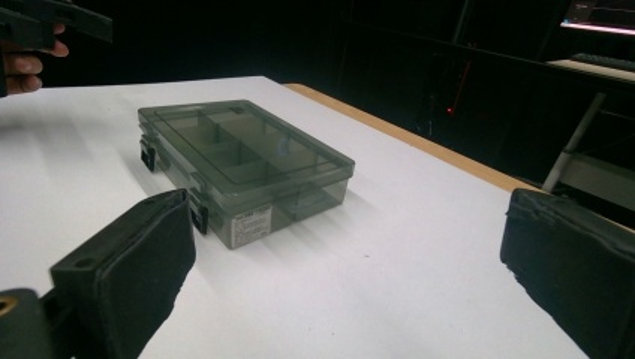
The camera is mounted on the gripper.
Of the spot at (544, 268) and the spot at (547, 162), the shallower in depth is the spot at (544, 268).
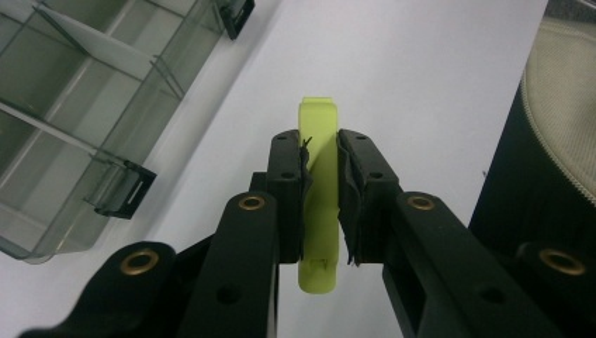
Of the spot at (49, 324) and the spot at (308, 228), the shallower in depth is the spot at (308, 228).
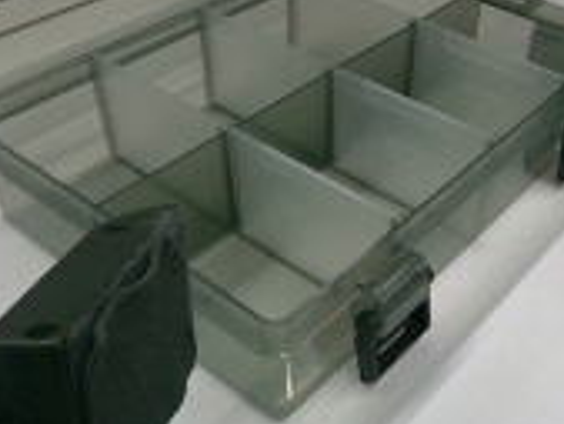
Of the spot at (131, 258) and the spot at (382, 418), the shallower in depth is the spot at (131, 258).
